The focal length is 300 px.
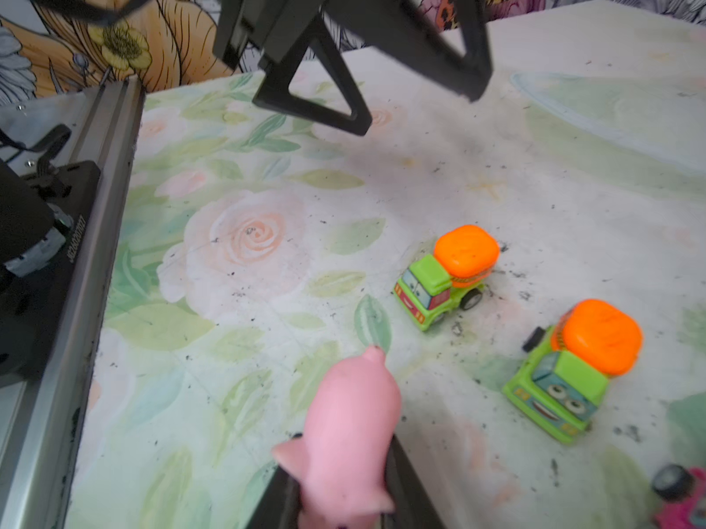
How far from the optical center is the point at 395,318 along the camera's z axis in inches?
6.50

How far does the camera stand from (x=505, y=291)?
6.82 inches

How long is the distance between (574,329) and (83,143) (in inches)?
17.26

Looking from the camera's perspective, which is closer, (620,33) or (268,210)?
(268,210)

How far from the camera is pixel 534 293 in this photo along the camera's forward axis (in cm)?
17.2

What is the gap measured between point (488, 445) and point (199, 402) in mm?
135

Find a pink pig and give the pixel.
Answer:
(349,430)

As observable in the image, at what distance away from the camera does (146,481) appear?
122 millimetres

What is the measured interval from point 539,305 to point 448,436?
87mm

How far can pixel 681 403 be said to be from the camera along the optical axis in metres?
0.13

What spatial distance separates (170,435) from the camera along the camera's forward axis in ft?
0.44

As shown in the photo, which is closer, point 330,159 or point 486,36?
point 486,36

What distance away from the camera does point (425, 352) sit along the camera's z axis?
153 mm

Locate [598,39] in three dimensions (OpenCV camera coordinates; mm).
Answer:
(309, -266, 399)

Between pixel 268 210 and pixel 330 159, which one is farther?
pixel 330 159

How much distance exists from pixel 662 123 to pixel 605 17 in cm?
28.4

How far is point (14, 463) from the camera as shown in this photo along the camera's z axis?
0.421 ft

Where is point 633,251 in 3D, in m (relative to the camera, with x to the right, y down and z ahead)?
(0.171, -0.007, 0.187)
